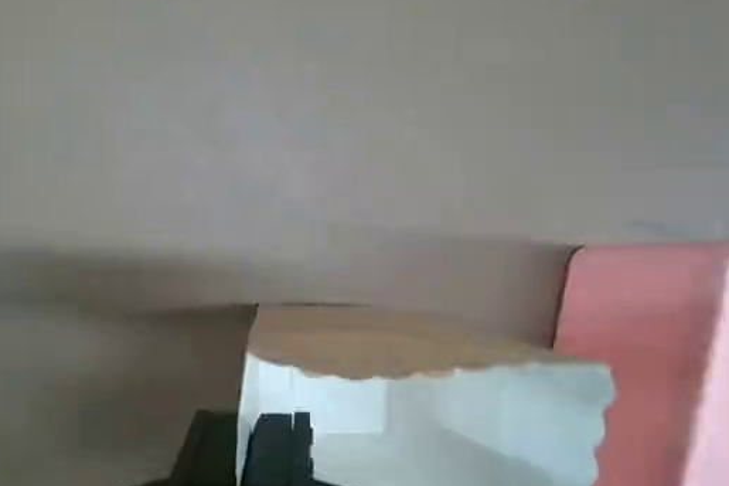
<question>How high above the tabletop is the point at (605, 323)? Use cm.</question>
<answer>3.9</answer>
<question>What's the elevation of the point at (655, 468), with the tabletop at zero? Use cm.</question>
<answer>8.5</answer>
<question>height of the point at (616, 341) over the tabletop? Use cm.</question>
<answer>4.9</answer>
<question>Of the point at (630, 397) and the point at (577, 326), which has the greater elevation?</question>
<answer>point at (630, 397)</answer>
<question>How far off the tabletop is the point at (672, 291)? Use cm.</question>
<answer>7.5</answer>
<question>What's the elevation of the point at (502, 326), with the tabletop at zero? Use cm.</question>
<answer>0.0</answer>
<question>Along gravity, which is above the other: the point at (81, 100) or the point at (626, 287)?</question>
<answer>point at (626, 287)</answer>
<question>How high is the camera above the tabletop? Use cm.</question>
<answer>27.3</answer>
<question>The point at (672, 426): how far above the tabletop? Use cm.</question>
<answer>8.9</answer>
